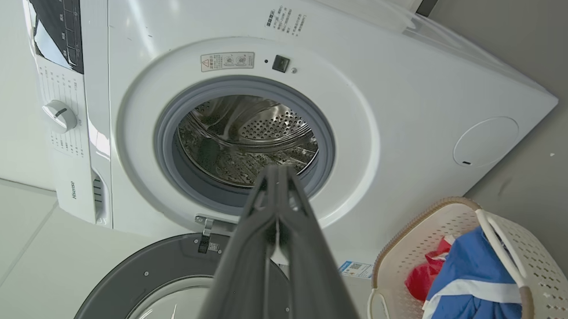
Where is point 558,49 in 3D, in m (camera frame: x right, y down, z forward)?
(0.494, -0.199, 0.512)

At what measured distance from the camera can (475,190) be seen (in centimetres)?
60.7

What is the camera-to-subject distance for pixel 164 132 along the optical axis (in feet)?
1.651

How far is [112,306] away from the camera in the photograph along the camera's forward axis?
1.679ft

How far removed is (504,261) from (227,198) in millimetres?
502

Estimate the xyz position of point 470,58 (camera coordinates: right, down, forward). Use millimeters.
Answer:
(268, -146, 416)

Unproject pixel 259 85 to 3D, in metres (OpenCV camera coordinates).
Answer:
(-0.039, -0.116, 0.447)

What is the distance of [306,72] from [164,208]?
43.1cm

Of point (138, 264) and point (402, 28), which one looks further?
point (138, 264)

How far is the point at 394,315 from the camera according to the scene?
575 millimetres

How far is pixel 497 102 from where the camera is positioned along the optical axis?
18.10 inches

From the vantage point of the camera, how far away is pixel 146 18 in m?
0.364

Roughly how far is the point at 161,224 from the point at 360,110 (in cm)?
49.5

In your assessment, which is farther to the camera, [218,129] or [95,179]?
[218,129]

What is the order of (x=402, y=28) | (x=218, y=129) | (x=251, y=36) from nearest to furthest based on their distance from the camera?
(x=251, y=36) < (x=402, y=28) < (x=218, y=129)

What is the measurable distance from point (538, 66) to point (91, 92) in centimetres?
79.8

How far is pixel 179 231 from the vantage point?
658 millimetres

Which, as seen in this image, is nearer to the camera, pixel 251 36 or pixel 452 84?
pixel 251 36

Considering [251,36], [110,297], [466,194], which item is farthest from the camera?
[466,194]

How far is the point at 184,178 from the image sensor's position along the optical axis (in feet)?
1.926

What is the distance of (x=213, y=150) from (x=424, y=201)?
598mm

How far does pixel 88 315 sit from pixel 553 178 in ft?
2.746

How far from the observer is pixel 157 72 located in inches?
16.71
